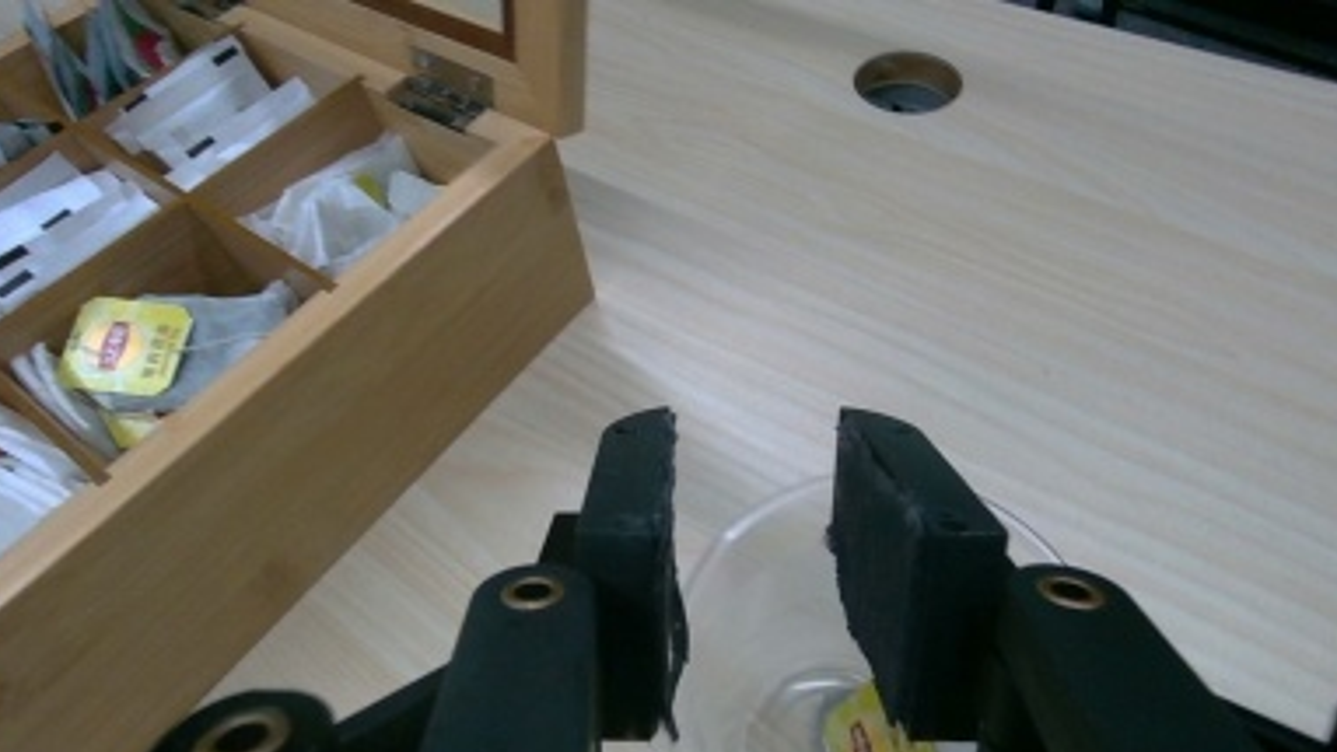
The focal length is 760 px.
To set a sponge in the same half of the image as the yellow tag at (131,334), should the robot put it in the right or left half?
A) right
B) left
B) left
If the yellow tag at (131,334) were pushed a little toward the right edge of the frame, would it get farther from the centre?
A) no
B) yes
A) no
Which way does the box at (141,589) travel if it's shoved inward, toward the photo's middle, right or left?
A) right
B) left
A) right
